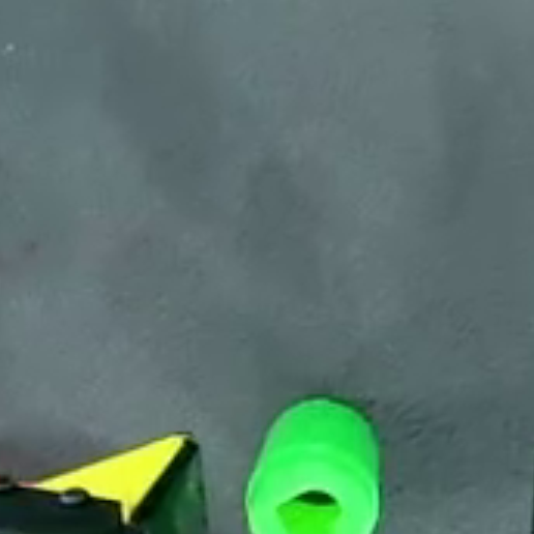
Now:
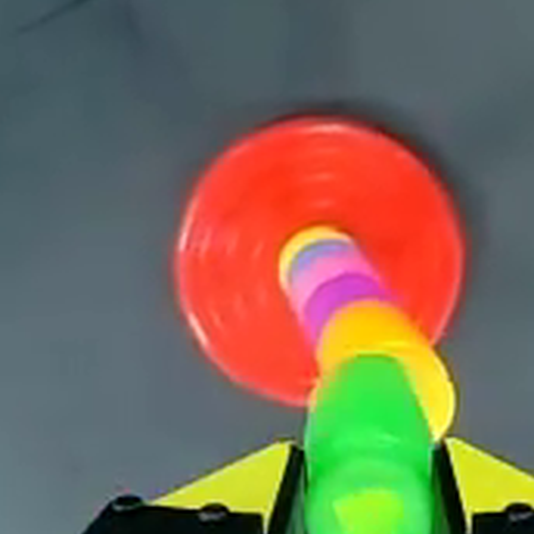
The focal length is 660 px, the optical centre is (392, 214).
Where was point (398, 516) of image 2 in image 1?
moved
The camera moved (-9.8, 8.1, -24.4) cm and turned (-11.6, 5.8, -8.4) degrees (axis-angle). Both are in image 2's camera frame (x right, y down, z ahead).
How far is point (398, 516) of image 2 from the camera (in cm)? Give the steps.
Same point in image 1: it moved, so can't triangulate
Depth ≈ 9.8 cm
